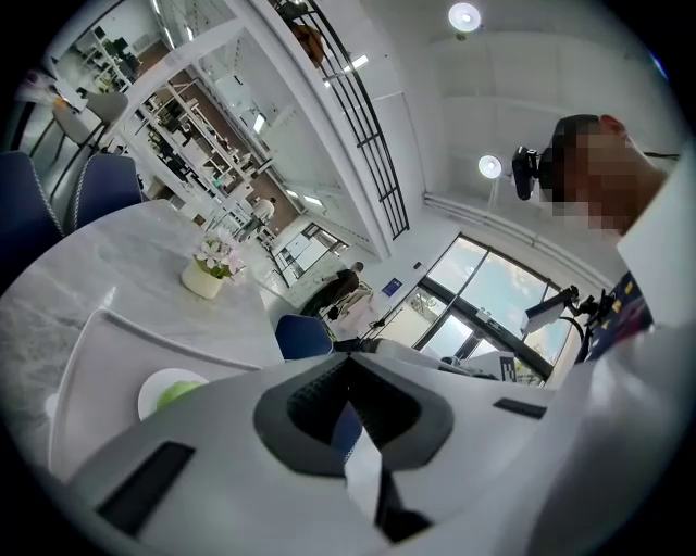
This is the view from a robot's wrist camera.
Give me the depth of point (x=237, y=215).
4041 mm

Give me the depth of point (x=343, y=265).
4146 mm

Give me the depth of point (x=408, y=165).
3356 mm

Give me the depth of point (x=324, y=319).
3510 mm

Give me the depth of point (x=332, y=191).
3413 mm

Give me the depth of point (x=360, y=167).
2516 mm

